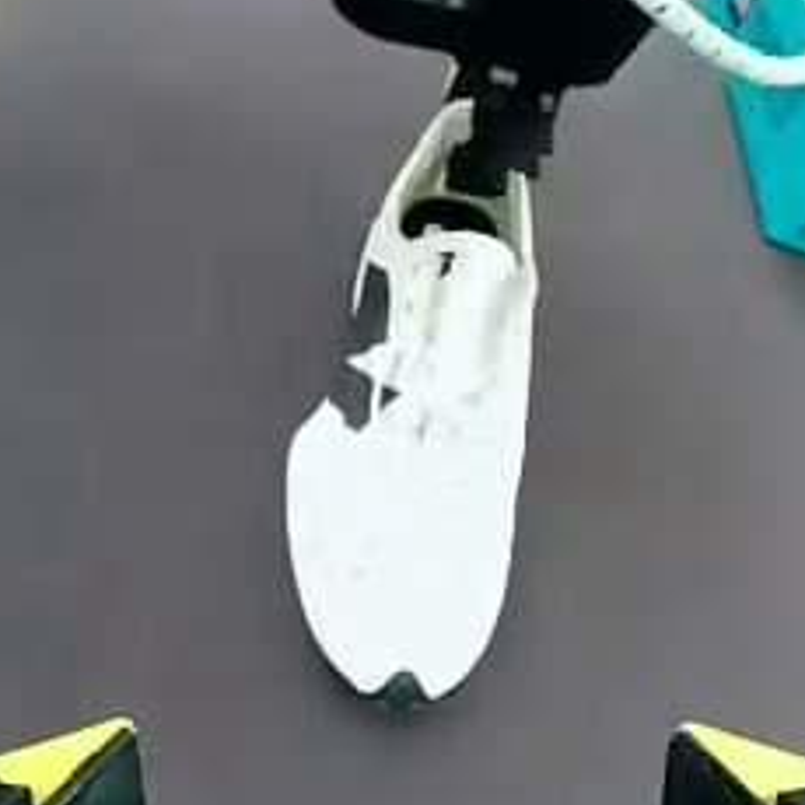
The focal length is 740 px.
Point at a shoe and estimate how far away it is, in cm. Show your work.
Location: (407, 456)
Edge pixels: (332, 392), (523, 416)
Apparent span = √((523 - 332)² + (416 - 392)²) = 193 px
True span ≈ 8.9 cm
Distance = focal length · true span / apparent span = 740 · 8.9 / 193 = 34.1 cm
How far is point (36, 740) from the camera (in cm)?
30.8
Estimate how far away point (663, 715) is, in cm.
36.0
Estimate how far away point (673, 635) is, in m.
0.38
